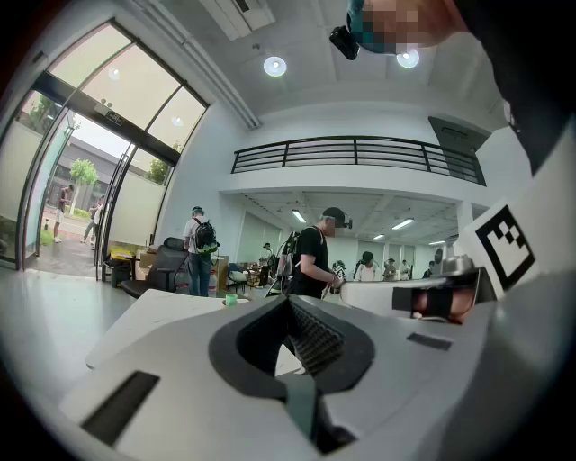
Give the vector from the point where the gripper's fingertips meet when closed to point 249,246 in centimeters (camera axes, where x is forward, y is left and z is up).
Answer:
(460.3, 131.9, -55.7)

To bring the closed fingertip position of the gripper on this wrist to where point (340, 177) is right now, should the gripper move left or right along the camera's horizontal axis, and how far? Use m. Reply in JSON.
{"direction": "right", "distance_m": 0.940}

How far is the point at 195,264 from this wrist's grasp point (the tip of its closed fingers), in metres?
2.41

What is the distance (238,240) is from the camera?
13.444 ft

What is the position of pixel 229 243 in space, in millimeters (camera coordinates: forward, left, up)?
(3734, 1660, -417)

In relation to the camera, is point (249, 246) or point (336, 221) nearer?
point (336, 221)

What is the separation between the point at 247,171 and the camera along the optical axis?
2965mm

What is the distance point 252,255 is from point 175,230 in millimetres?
2948

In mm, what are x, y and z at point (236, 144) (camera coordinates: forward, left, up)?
(3482, 1479, 2491)

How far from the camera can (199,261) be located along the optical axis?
6.503 feet

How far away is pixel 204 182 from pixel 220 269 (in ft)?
7.29

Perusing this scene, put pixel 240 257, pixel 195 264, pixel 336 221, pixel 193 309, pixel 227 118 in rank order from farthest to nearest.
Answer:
pixel 240 257, pixel 227 118, pixel 195 264, pixel 336 221, pixel 193 309

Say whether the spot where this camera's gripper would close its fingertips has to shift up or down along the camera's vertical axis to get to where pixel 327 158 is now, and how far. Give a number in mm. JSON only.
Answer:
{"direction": "up", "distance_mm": 1513}

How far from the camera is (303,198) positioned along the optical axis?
3321mm

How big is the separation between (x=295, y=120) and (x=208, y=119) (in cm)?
224.6

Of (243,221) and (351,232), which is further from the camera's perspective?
(351,232)

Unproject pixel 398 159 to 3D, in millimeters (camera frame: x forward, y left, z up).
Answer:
(2058, -2200, 1369)

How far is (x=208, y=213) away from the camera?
301.0 cm

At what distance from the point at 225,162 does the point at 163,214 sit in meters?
2.06

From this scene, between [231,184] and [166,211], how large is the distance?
5.182ft

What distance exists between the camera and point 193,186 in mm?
2561

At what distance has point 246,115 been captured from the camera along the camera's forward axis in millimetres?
3257

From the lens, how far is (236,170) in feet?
11.21

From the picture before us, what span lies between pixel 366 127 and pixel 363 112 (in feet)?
1.77

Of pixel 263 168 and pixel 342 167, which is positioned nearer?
pixel 342 167

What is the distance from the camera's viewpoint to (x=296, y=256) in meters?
1.11

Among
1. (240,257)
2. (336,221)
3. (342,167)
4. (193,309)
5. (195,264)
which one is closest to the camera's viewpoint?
(193,309)
